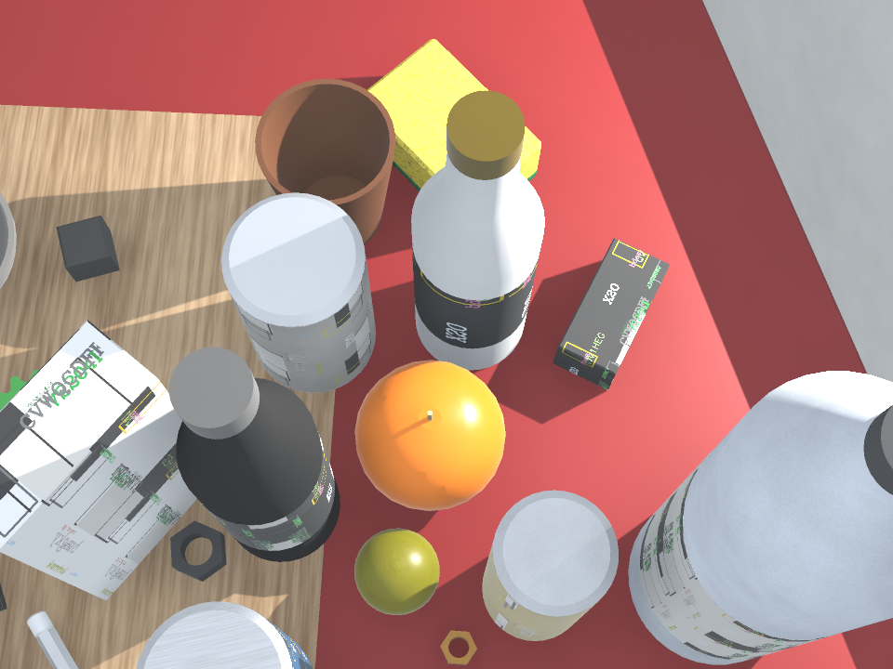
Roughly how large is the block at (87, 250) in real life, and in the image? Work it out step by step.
Real span ≈ 3.1 cm
Edge pixels: (80, 220), (94, 276)
Apparent span = √((94 − 80)² + (276 − 220)²) = 58 px
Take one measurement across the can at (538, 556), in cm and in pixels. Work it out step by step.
Real span ≈ 5.1 cm
Edge pixels: (502, 520), (590, 608)
Apparent span = √((590 − 502)² + (608 − 520)²) = 124 px
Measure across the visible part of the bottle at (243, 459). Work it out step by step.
Real span ≈ 5.8 cm
Edge pixels: (200, 500), (303, 404)
Apparent span = √((303 − 200)² + (500 − 404)²) = 141 px
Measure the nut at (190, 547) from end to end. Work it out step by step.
Real span ≈ 3.2 cm
Edge pixels: (170, 538), (226, 563)
Apparent span = √((226 − 170)² + (563 − 538)²) = 61 px
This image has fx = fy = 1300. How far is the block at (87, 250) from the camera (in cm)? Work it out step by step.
Distance = focal length × real span / apparent span = 1300 × 3.1 / 58 = 69.5 cm
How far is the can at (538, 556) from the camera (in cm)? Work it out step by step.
Distance = focal length × real span / apparent span = 1300 × 5.1 / 124 = 53.5 cm
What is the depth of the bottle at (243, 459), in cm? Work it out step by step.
Distance = focal length × real span / apparent span = 1300 × 5.8 / 141 = 53.5 cm
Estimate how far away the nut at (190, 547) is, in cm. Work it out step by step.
Distance = focal length × real span / apparent span = 1300 × 3.2 / 61 = 68.2 cm
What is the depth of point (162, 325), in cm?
71.1
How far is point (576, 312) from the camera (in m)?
0.68
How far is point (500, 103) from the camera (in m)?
0.50
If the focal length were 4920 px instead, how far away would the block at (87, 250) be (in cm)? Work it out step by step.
Distance = focal length × real span / apparent span = 4920 × 3.1 / 58 = 263.0 cm
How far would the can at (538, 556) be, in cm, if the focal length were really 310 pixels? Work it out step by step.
Distance = focal length × real span / apparent span = 310 × 5.1 / 124 = 12.8 cm
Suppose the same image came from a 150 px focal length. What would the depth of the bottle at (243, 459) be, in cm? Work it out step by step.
Distance = focal length × real span / apparent span = 150 × 5.8 / 141 = 6.2 cm
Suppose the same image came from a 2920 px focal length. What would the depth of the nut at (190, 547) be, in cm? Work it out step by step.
Distance = focal length × real span / apparent span = 2920 × 3.2 / 61 = 153.2 cm
